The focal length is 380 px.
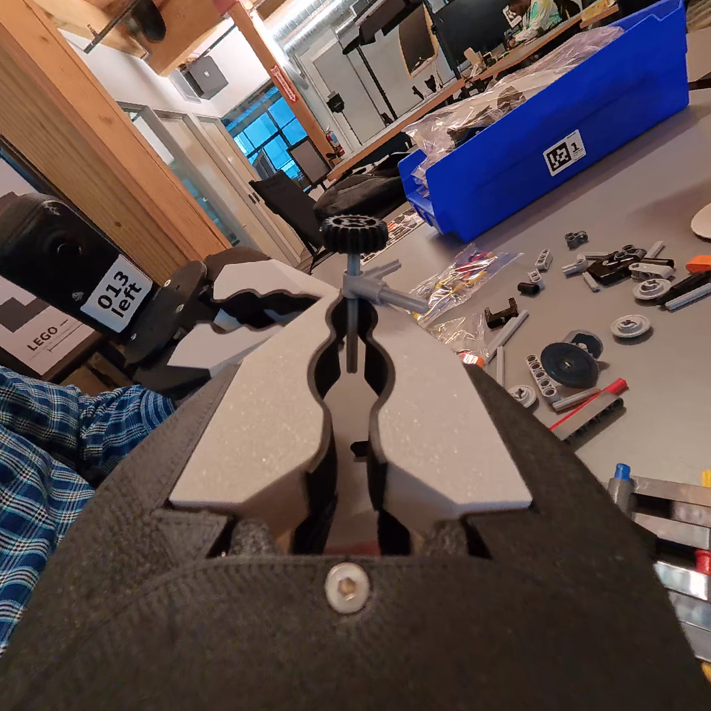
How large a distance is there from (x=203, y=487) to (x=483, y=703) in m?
0.049

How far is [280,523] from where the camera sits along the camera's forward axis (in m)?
0.072

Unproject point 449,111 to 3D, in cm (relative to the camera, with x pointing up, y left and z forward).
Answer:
(29.9, -11.5, 43.7)

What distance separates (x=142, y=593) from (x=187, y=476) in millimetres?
21

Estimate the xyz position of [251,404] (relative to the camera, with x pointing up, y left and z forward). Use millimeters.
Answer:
(-10, 23, 83)

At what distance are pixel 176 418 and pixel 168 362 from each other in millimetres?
133

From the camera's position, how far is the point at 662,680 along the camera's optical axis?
0.159 ft

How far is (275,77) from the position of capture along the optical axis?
4.368m

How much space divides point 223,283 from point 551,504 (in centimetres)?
18.9

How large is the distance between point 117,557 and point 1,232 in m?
0.191

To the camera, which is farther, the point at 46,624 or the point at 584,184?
the point at 584,184

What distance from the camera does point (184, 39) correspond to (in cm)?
410.7

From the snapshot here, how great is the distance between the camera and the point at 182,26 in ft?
13.260

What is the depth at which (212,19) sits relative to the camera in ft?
13.149

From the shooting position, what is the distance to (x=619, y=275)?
251 millimetres

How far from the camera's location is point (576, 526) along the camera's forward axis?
6.3cm

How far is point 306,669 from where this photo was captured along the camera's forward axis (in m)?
0.045

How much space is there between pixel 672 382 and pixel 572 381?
0.042 metres

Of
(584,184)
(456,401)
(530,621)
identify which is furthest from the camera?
(584,184)

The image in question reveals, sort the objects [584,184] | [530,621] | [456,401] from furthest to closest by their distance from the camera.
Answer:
[584,184] → [456,401] → [530,621]

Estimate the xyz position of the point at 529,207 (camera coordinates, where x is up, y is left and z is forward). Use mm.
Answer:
(173, -201, 425)
